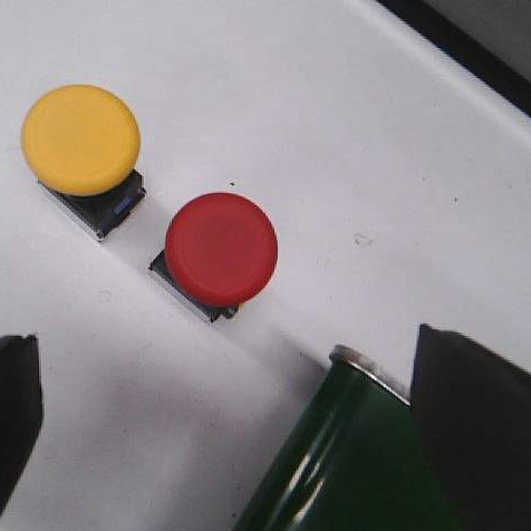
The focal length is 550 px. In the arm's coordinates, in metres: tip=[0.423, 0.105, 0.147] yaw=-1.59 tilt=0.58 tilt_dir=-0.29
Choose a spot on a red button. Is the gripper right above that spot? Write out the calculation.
Red button: at (220, 248)
Going straight down, the gripper lands at: (166, 375)
Gap right in the picture ≈ 0.009 m
Gap up in the picture ≈ 0.045 m
Picture right, in the arm's axes = (cos(yaw), sin(yaw)) = (cos(-1.59), sin(-1.59)) = (-0.019, -1.000)
Picture up, in the arm's axes = (-sin(yaw), cos(yaw)) = (1.000, -0.019)
Move = gap right · picture right + gap up · picture up = 0.009 · (-0.019, -1.000) + 0.045 · (1.000, -0.019) = (0.045, -0.010) m
Goal = tip + move = (0.423, 0.105) + (0.045, -0.010) = (0.468, 0.095) m
Distance to move = √(0.045² + (-0.010)²) = 0.046 m
Lined up (within 0.02 m)? 0.046 ≥ 0.02, so no
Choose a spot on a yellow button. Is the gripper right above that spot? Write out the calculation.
Yellow button: at (81, 133)
Going straight down, the gripper lands at: (166, 375)
Gap right in the picture ≈ -0.039 m
Gap up in the picture ≈ 0.081 m
Picture right, in the arm's axes = (cos(yaw), sin(yaw)) = (cos(-1.59), sin(-1.59)) = (-0.019, -1.000)
Picture up, in the arm's axes = (-sin(yaw), cos(yaw)) = (1.000, -0.019)
Move = gap right · picture right + gap up · picture up = -0.039 · (-0.019, -1.000) + 0.081 · (1.000, -0.019) = (0.082, 0.037) m
Goal = tip + move = (0.423, 0.105) + (0.082, 0.037) = (0.505, 0.142) m
Distance to move = √(0.082² + 0.037²) = 0.090 m
Lined up (within 0.02 m)? 0.090 ≥ 0.02, so no
